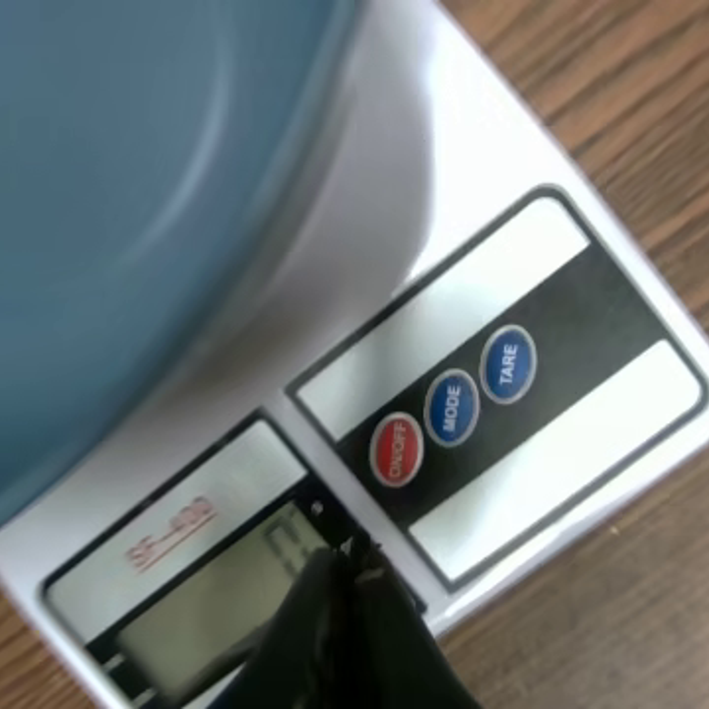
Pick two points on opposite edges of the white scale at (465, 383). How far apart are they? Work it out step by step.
Physical size ~ 15.1 cm
Edges: (43, 636), (587, 181)
Size in pixels = sqrt((587 - 43)**2 + (636 - 181)**2) = 709 px
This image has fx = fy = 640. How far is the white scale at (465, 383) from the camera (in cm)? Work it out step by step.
Depth = focal length * physical size / size in pixels = 640 * 15.1 / 709 = 13.6 cm
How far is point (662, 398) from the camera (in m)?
0.128
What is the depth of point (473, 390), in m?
0.130
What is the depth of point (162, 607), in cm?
14.0
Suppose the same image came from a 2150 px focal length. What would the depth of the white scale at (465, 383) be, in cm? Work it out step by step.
Depth = focal length * physical size / size in pixels = 2150 * 15.1 / 709 = 45.8 cm
